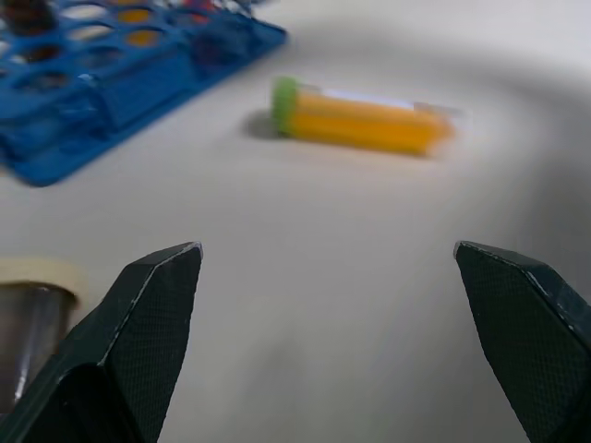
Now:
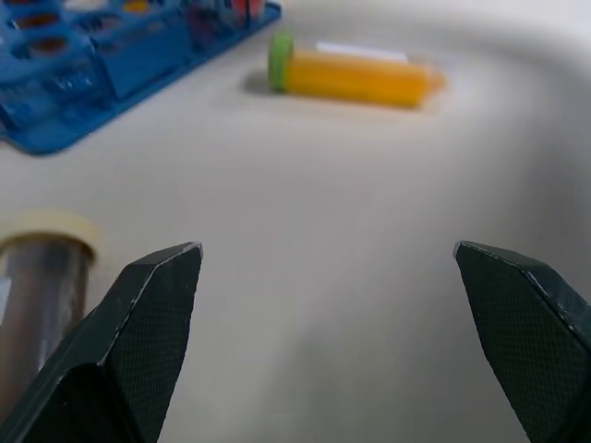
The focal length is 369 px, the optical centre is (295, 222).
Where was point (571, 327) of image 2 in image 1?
on the gripper
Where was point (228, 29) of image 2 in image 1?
[232, 54]
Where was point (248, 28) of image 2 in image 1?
[253, 52]
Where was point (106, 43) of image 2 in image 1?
[107, 77]
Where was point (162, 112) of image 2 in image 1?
[160, 143]
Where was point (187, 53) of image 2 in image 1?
[189, 83]
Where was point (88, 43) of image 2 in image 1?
[88, 78]
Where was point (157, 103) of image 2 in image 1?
[155, 133]
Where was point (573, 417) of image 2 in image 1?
on the gripper
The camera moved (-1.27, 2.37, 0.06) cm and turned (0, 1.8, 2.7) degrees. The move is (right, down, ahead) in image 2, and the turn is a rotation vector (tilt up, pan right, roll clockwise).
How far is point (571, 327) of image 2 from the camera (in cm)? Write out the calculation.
Match in image 1: it moves with the camera, so can't triangulate
Depth by eye ~ 6.0 cm
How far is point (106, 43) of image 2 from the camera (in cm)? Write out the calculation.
Match in image 1: (107, 77)
Lens distortion: small
With the camera's turn undone = (107, 77) rotated by (0, -1.8, -2.7) degrees = (85, 84)
Shift in y = 84 - 43 = 41 px
Pixels from centre = 84 - 222 = -138 px
Depth = (focal length * move down - pixels from centre * move ahead) / shift = (369 * 2.37 - (-138) * 0.06) / 41 = (874.53 - (-8.28)) / 41 = 882.81 / 41 = 21.5 cm
